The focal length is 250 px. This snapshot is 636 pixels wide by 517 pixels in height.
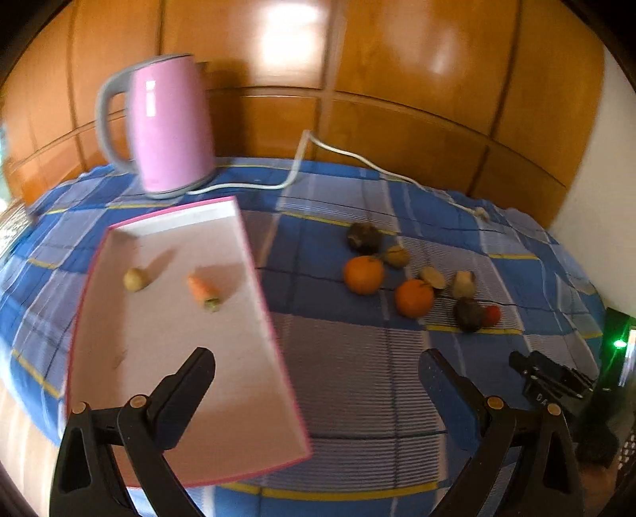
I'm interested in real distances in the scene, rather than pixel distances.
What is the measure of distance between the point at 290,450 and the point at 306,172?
0.43 m

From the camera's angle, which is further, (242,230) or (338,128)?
(338,128)

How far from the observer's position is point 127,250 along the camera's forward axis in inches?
9.76

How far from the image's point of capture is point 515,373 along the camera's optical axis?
0.631 feet

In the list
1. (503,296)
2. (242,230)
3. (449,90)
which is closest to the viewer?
(242,230)

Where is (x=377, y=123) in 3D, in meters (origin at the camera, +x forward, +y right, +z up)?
(0.417, 0.127, 0.315)

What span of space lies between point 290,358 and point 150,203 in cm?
34.7

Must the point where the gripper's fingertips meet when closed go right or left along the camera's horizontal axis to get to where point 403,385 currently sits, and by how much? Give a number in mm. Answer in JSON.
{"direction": "right", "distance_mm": 74}

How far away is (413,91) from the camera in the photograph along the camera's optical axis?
0.35 m

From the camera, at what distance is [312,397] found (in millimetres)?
170

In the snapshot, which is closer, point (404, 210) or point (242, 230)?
point (242, 230)

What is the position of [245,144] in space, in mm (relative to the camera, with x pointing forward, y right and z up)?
(464, -155, 292)

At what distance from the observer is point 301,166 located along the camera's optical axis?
44.6cm

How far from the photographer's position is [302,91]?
38.5 centimetres

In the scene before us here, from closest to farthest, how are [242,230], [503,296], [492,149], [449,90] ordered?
1. [242,230]
2. [503,296]
3. [449,90]
4. [492,149]

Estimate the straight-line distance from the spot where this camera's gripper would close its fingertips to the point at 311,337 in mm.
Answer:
79

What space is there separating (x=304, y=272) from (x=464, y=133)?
48.3cm

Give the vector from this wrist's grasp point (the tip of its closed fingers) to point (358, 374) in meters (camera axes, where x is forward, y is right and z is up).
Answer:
(0.057, 0.036, -0.045)

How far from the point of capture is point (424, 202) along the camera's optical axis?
393 millimetres

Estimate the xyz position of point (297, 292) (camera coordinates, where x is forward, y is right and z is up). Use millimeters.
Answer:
(240, -18, -14)

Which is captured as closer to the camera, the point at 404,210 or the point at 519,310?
the point at 519,310

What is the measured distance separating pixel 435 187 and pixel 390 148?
0.15m

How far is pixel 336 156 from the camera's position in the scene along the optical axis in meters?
0.47

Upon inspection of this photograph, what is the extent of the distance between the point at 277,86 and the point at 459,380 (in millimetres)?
535

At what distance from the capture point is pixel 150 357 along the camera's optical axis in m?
0.17

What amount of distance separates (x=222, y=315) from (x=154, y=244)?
153 mm

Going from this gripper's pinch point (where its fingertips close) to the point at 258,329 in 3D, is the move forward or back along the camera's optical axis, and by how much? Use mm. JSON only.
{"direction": "forward", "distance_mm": 70}
